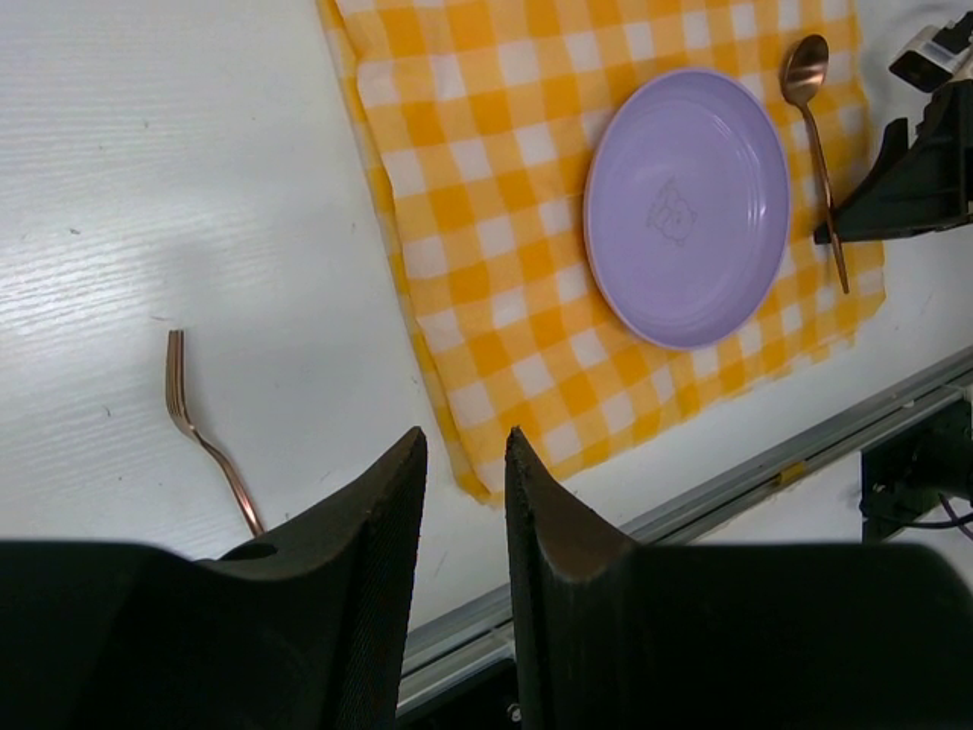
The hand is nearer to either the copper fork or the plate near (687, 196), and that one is the copper fork.
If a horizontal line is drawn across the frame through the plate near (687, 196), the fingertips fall below it.
